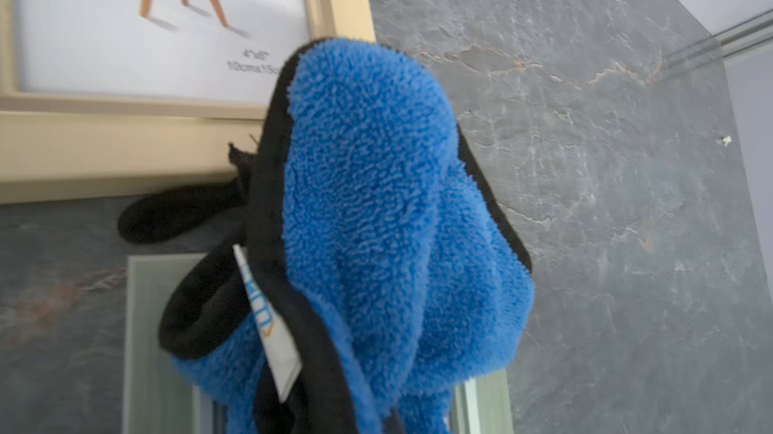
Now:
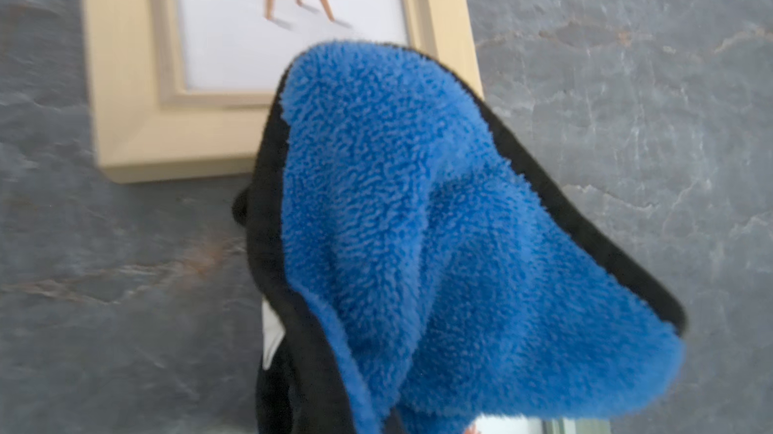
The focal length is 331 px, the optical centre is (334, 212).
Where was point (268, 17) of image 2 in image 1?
[145, 15]
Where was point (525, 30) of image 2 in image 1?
[431, 51]
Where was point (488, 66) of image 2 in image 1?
hidden
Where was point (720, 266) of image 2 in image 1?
[605, 272]
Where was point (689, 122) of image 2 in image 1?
[574, 143]
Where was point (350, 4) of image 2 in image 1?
[247, 10]
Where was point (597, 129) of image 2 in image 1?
[500, 148]
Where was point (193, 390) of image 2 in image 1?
out of view
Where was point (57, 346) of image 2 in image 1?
out of view
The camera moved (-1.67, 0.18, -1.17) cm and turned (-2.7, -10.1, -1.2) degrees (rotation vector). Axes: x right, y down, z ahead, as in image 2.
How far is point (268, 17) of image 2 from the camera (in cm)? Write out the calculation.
Same point in image 1: (145, 15)
Lens distortion: small, but non-square pixels can throw off triangulation
Depth ≈ 12.5 cm
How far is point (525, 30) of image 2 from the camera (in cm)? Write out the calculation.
Same point in image 1: (431, 51)
Lens distortion: small, but non-square pixels can throw off triangulation
Depth ≈ 17.9 cm
